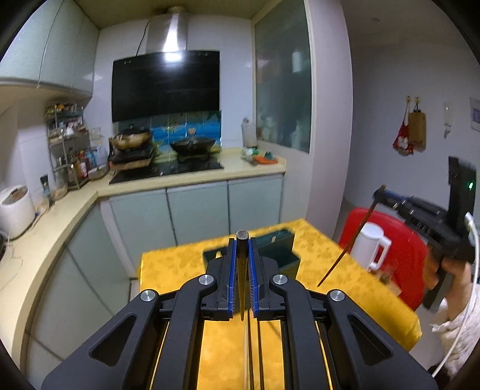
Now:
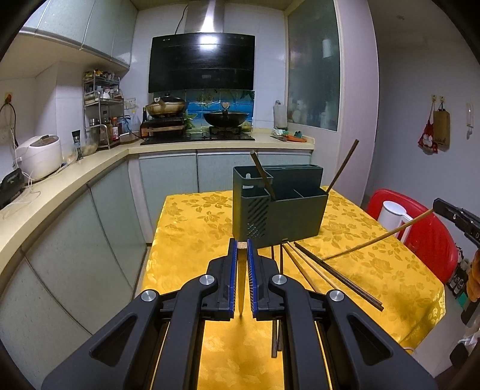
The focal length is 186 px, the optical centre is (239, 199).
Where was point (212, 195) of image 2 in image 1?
[186, 250]
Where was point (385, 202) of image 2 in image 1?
[360, 227]
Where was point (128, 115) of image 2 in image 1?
[95, 146]
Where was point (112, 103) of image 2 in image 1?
[77, 136]
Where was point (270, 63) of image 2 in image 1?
[236, 79]
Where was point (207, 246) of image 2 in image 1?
hidden
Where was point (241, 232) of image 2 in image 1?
hidden
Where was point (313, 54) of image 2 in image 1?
[282, 67]
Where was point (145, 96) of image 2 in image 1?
[109, 125]
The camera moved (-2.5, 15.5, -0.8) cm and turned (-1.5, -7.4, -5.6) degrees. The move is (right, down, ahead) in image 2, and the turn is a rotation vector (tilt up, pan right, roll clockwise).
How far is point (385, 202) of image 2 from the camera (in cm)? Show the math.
In image 1: (360, 227)
Lens distortion: too large to triangulate
Depth by eye ~ 66.5 cm
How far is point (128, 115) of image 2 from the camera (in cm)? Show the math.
In image 1: (95, 146)
Lens distortion: too large to triangulate
Depth by eye ~ 125.1 cm
